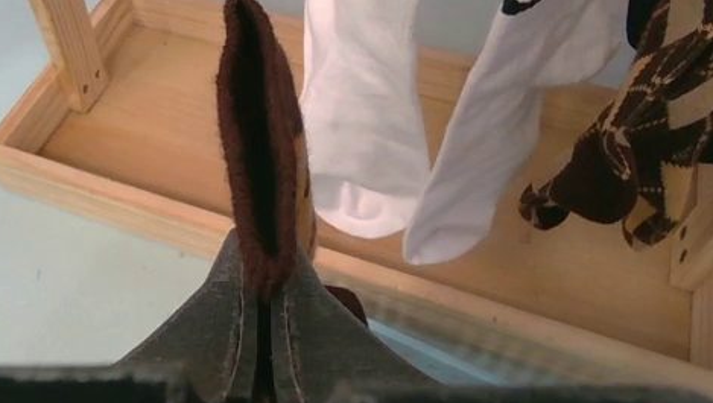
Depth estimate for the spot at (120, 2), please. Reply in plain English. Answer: Estimated at 61.1 centimeters.
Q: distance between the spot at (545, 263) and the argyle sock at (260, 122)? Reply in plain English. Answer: Estimated: 44.8 centimeters.
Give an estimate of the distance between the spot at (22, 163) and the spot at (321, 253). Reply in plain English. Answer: Roughly 25.3 centimeters.
